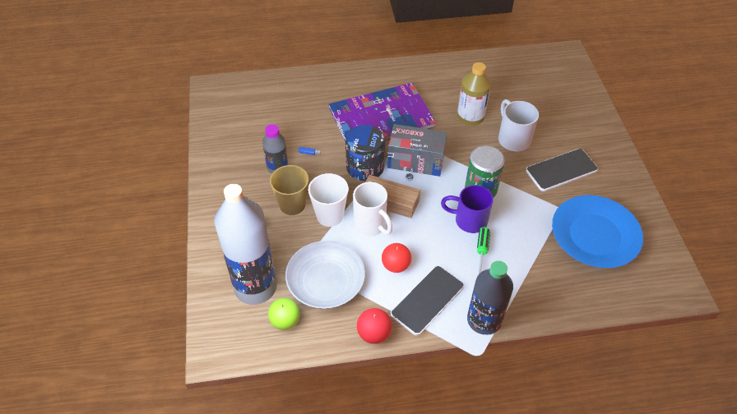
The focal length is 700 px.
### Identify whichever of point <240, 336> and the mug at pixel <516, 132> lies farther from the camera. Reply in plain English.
Between point <240, 336> and the mug at pixel <516, 132>, the object deeper in the scene is the mug at pixel <516, 132>.

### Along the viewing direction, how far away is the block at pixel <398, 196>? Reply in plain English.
Seen from the camera, the block at pixel <398, 196> lies at a depth of 1.5 m.

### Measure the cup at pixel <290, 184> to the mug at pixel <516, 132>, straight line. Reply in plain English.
The mug at pixel <516, 132> lies at a distance from the cup at pixel <290, 184> of about 0.5 m.

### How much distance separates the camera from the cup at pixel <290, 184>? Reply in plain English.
Along the camera's viewing axis, the cup at pixel <290, 184> is 1.5 m out.

